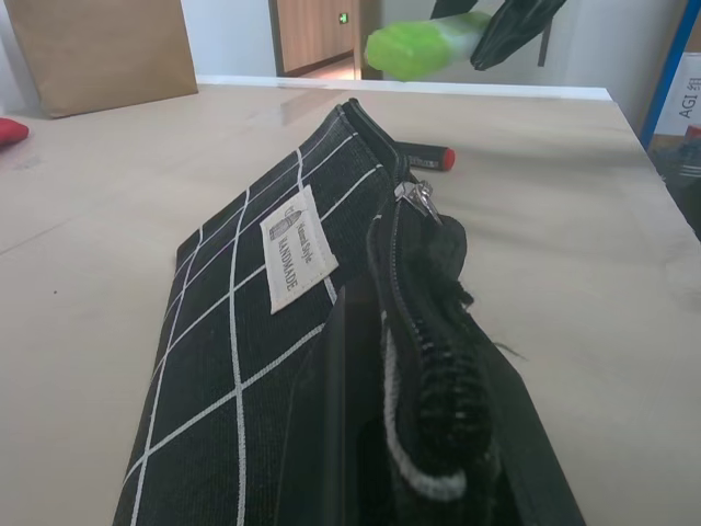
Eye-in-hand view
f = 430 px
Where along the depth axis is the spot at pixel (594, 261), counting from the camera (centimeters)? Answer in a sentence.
The distance from the camera to the spot at pixel (594, 261) is 22.8 cm.
